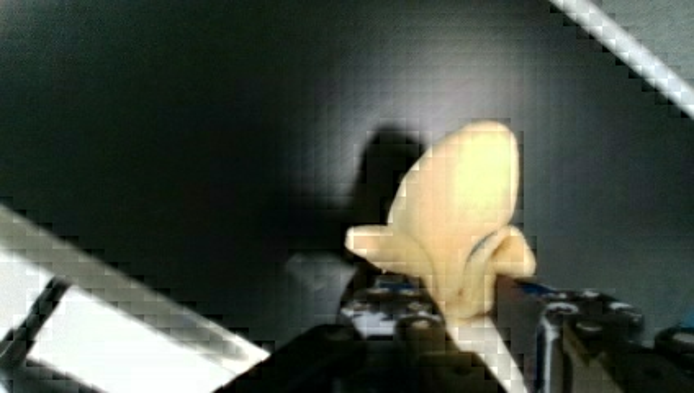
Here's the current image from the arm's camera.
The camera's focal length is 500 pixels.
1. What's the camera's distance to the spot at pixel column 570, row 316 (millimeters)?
121 millimeters
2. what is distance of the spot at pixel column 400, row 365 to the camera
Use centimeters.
9.8 centimeters
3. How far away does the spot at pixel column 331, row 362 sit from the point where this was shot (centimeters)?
9.7 centimeters
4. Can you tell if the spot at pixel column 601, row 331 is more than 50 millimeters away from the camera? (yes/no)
yes
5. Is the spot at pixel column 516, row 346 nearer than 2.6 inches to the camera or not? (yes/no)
no
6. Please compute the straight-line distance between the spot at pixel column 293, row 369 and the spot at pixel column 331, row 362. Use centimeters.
0.8 centimeters
